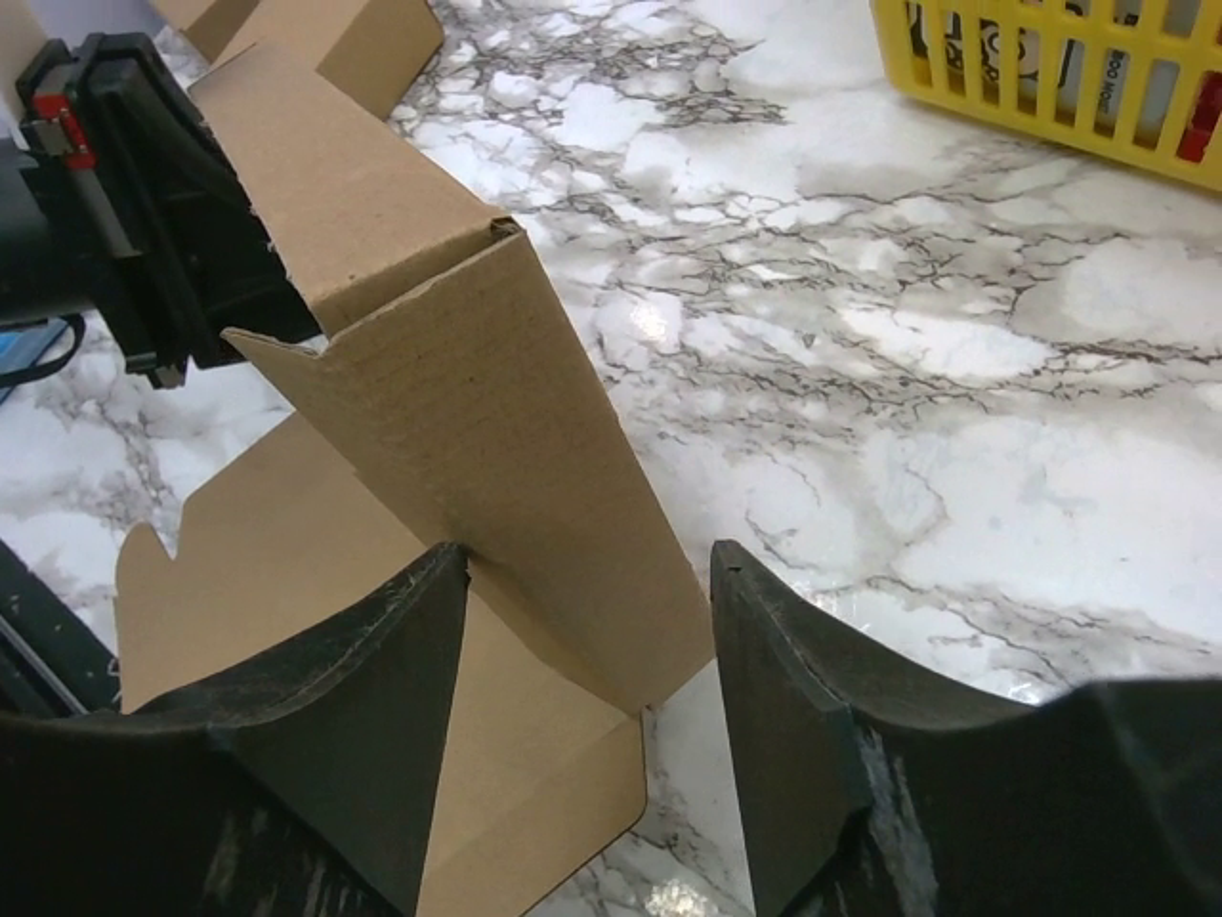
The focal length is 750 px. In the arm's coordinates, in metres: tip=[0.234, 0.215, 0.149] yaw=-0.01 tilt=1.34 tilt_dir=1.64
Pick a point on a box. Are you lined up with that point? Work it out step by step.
Box: at (455, 419)
Where the gripper would land if it went straight down: (630, 597)
Offset right in the picture ≈ -0.007 m
Offset up in the picture ≈ 0.012 m
Picture right, in the arm's axes = (cos(yaw), sin(yaw)) = (cos(-0.01), sin(-0.01)) = (1.000, -0.010)
Picture up, in the arm's axes = (-sin(yaw), cos(yaw)) = (0.010, 1.000)
Move = offset right × picture right + offset up × picture up = -0.007 × (1.000, -0.010) + 0.012 × (0.010, 1.000) = (-0.007, 0.012) m
Target = tip + move = (0.234, 0.215) + (-0.007, 0.012) = (0.227, 0.227) m
Length of the move = √((-0.007)² + 0.012²) = 0.014 m
Lined up (within 0.02 m)? 0.014 < 0.02, so yes
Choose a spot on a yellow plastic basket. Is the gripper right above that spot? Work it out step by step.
Yellow plastic basket: at (1131, 94)
Where the gripper would land if it went straight down: (630, 597)
Offset right in the picture ≈ 0.159 m
Offset up in the picture ≈ 0.167 m
Picture right, in the arm's axes = (cos(yaw), sin(yaw)) = (cos(-0.01), sin(-0.01)) = (1.000, -0.010)
Picture up, in the arm's axes = (-sin(yaw), cos(yaw)) = (0.010, 1.000)
Move = offset right × picture right + offset up × picture up = 0.159 × (1.000, -0.010) + 0.167 × (0.010, 1.000) = (0.161, 0.165) m
Target = tip + move = (0.234, 0.215) + (0.161, 0.165) = (0.395, 0.380) m
Length of the move = √(0.161² + 0.165²) = 0.231 m
Lined up (within 0.02 m)? 0.231 ≥ 0.02, so no
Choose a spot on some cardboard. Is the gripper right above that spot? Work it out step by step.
Cardboard: at (371, 46)
Where the gripper would land if it went straight down: (630, 597)
Offset right in the picture ≈ -0.169 m
Offset up in the picture ≈ 0.352 m
Picture right, in the arm's axes = (cos(yaw), sin(yaw)) = (cos(-0.01), sin(-0.01)) = (1.000, -0.010)
Picture up, in the arm's axes = (-sin(yaw), cos(yaw)) = (0.010, 1.000)
Move = offset right × picture right + offset up × picture up = -0.169 × (1.000, -0.010) + 0.352 × (0.010, 1.000) = (-0.165, 0.354) m
Target = tip + move = (0.234, 0.215) + (-0.165, 0.354) = (0.069, 0.569) m
Length of the move = √((-0.165)² + 0.354²) = 0.391 m
Lined up (within 0.02 m)? 0.391 ≥ 0.02, so no
